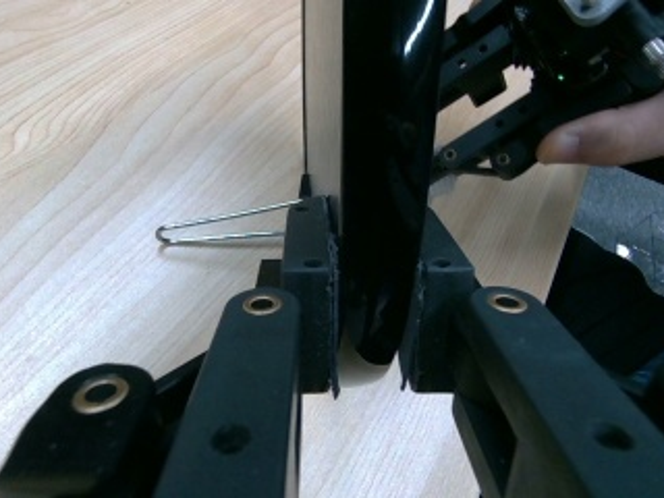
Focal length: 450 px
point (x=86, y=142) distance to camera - 9 inches
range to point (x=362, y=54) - 3 inches
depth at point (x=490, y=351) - 3 inches
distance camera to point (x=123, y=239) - 8 inches
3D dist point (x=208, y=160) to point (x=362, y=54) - 8 inches
